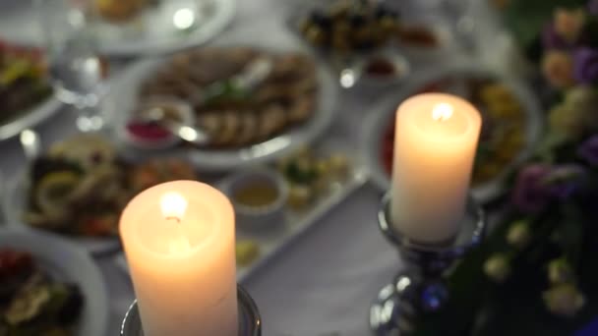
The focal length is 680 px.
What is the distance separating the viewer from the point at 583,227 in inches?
33.8

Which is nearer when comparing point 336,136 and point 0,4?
point 336,136

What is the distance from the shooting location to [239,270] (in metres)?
0.91

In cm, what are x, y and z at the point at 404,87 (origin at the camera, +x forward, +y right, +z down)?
(121, 19, -14)

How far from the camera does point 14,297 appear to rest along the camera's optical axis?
32.1 inches

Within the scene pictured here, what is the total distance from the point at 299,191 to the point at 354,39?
14.6 inches

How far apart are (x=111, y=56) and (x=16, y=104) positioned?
0.22 meters

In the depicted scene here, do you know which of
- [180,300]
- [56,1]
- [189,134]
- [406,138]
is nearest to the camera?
[180,300]

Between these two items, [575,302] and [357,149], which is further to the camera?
[357,149]

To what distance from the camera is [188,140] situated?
1105 mm

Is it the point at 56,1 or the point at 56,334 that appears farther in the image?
the point at 56,1

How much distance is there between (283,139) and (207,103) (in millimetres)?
163

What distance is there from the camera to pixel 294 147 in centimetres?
110

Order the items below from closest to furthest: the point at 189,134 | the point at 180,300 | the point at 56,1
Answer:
the point at 180,300
the point at 189,134
the point at 56,1

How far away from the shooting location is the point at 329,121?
1.15 meters

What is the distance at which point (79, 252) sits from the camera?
887mm

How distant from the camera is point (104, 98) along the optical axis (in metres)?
1.20

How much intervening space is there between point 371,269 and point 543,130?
1.36 ft

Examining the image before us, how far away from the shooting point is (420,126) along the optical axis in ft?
2.04

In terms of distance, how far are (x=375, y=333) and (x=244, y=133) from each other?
426 mm

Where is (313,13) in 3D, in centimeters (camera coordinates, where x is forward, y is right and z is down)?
(128, 3, -29)

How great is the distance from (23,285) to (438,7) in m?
1.02

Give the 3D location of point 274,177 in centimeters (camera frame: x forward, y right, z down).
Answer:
(101, -4, 1)
